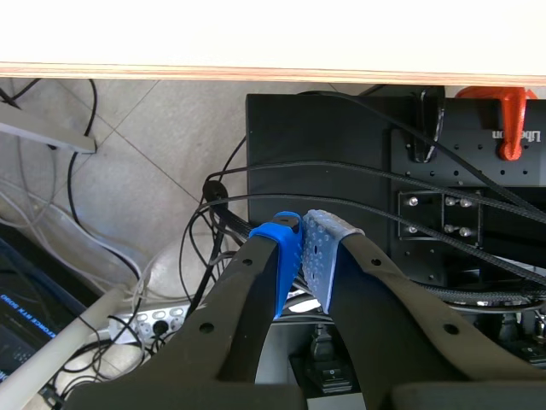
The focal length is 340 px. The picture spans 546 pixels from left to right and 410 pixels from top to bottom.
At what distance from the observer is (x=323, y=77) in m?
0.143

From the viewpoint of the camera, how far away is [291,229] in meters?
0.110

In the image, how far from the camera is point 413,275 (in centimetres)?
39.3

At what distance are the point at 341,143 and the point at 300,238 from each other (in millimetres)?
279

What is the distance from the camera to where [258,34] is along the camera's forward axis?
128 millimetres

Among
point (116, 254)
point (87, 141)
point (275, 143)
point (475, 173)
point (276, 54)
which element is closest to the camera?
point (276, 54)

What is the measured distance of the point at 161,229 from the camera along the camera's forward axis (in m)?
0.843

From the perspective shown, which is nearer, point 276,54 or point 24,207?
point 276,54

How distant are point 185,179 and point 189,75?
28.73 inches

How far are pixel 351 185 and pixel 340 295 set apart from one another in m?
0.298

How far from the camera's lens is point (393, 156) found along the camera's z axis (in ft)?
1.247

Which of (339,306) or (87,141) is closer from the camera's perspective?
(339,306)

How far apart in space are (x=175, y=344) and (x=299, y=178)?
32.3cm

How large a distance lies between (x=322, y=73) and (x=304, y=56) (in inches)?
0.41

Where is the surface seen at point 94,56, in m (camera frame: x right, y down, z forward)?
(-0.065, -0.056, 0.120)

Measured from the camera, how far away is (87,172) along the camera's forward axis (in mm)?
807

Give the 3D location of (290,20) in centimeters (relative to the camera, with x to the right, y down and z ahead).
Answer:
(0.6, -7.4, 12.9)

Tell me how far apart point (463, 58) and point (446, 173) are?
0.903 ft

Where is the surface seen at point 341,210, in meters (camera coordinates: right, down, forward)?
(0.076, -0.002, 0.386)

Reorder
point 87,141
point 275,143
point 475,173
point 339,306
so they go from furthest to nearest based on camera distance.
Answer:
point 87,141 > point 275,143 > point 475,173 > point 339,306

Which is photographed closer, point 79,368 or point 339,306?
point 339,306

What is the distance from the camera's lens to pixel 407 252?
1.284 ft

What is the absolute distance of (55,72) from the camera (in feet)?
0.408
